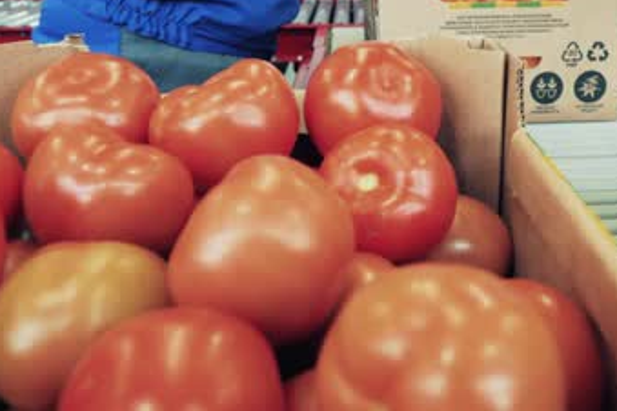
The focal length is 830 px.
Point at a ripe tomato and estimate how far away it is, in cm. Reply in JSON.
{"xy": [266, 248], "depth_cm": 34.2}
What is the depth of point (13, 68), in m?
0.52
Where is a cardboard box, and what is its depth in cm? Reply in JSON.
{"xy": [523, 30], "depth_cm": 84.4}
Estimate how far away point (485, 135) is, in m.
0.53
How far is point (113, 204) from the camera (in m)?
0.40
